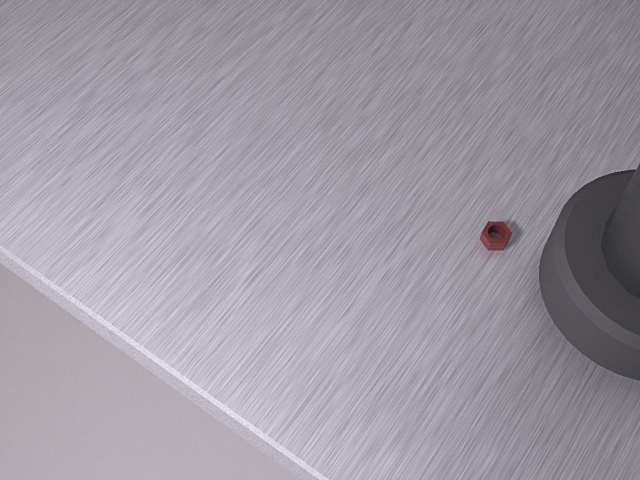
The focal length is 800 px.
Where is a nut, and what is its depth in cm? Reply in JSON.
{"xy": [499, 229], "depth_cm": 39.3}
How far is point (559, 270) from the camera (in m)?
0.35
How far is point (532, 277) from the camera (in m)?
0.38
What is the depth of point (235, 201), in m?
0.41
